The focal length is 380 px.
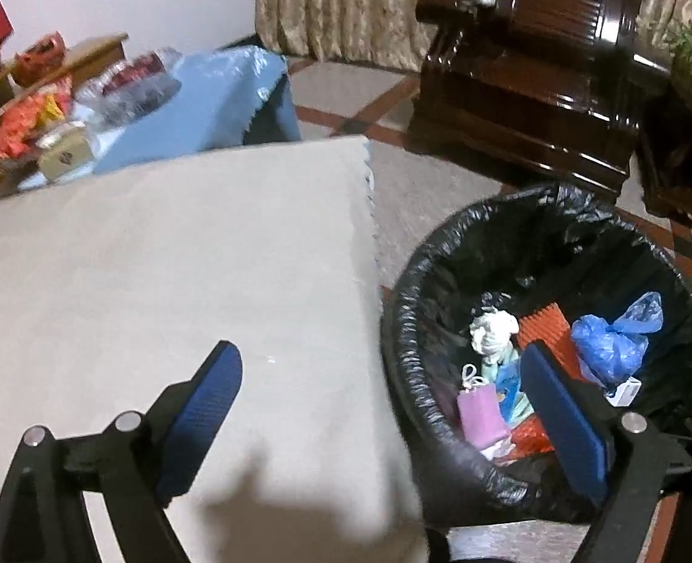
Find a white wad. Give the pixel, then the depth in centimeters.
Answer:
(493,329), 40.4 centimeters

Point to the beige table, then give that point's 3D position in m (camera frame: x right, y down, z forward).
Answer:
(103,285), at (-0.287, 0.011, 0.378)

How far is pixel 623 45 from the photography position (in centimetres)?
89.1

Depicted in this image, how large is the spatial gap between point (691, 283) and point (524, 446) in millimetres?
254

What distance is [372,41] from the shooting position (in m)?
1.878

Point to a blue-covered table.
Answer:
[177,114]

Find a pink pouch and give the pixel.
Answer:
(481,417)

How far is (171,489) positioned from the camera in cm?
7.1

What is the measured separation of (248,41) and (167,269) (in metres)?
2.455

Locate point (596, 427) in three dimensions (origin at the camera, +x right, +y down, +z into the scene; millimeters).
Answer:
(55, 35, 66)

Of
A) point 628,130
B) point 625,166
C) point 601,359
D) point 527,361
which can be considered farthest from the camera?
point 625,166

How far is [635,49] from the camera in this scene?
67.4 cm

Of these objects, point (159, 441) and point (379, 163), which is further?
point (379, 163)

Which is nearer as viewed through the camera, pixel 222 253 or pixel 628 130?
pixel 222 253

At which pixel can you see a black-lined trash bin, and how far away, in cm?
(679, 285), 28.3 cm

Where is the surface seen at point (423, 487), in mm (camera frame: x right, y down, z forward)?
(55, 159, 252)

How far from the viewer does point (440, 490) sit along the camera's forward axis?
0.819 ft

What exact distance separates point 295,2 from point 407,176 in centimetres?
160.8

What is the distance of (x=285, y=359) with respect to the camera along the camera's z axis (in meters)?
0.315

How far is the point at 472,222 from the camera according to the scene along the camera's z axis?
358 millimetres

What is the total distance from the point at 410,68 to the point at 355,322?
80.90 inches

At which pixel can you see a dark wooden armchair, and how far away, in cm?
(533,46), 121.8 cm

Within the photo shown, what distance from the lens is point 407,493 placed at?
24.3 cm
